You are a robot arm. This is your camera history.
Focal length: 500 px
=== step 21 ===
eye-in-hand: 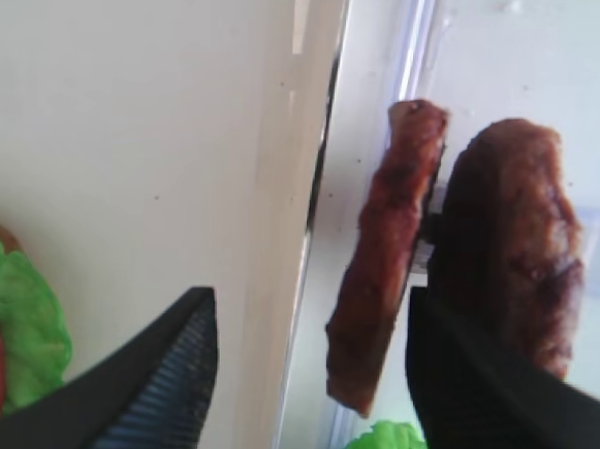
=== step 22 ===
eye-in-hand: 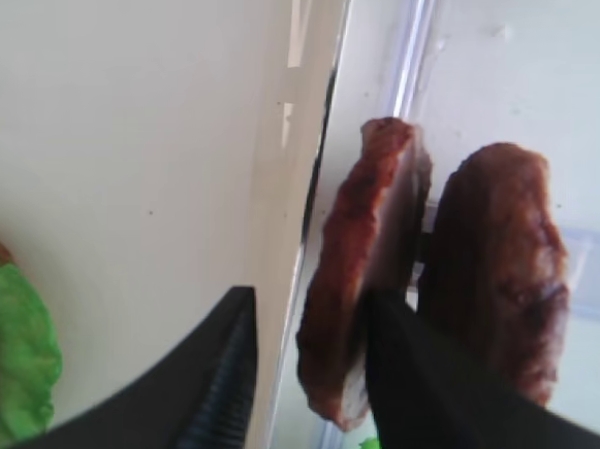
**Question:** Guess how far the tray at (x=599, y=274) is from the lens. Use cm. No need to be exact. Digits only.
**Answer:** 20

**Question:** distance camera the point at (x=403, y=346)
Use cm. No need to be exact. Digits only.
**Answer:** 9

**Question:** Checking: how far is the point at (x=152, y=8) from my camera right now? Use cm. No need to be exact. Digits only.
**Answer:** 18

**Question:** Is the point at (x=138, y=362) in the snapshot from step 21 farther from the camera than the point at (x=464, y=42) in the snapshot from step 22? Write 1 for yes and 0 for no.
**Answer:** 0

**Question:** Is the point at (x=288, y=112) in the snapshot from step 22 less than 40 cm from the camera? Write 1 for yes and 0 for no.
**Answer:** 1

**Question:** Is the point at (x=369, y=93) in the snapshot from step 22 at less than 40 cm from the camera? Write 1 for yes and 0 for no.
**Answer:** 1

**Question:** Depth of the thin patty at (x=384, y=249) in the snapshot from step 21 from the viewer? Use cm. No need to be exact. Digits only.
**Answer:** 11

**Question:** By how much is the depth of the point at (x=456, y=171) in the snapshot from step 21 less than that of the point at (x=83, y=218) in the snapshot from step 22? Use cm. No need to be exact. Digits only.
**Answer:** 4

